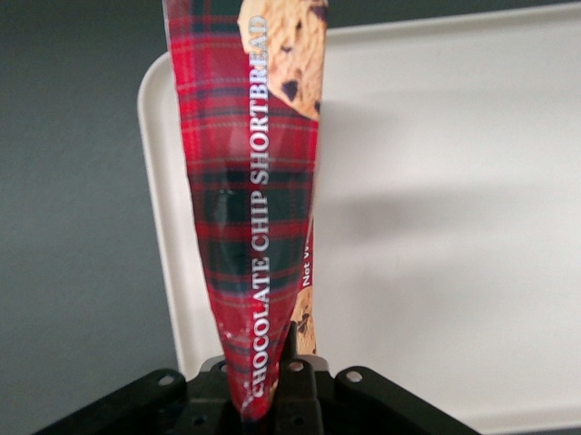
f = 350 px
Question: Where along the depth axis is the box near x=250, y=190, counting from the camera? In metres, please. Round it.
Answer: It's 0.07 m away.

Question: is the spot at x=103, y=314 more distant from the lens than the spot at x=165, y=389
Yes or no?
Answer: Yes

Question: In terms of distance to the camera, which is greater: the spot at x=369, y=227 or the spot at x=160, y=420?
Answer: The spot at x=369, y=227 is deeper.

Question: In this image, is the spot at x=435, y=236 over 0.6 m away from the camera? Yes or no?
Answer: No

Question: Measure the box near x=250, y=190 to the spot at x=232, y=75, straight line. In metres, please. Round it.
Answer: roughly 0.02 m

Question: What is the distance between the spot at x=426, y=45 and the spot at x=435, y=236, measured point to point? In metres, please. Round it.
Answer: Close to 0.12 m.

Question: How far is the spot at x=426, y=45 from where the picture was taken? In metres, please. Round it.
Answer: 0.22 m from the camera.

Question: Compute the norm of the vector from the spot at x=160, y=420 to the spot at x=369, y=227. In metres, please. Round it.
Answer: 0.17 m or so.

